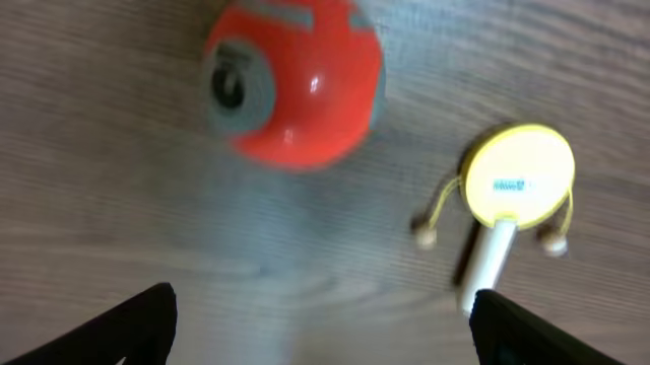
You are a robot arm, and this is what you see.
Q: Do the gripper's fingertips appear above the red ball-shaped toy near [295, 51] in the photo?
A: no
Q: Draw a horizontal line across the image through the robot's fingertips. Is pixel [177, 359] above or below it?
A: below
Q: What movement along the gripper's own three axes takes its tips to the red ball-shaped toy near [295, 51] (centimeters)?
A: 0.7 centimetres to the left; 6.6 centimetres up; 1.7 centimetres forward
